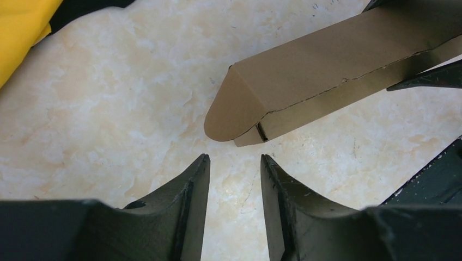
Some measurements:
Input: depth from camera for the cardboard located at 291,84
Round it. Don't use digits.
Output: Sixteen centimetres
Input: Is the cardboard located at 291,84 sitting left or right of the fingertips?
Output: Right
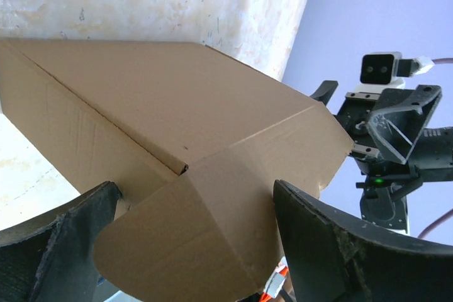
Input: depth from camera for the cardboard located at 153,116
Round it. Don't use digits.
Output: Fifteen centimetres
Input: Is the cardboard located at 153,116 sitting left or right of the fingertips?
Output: Left
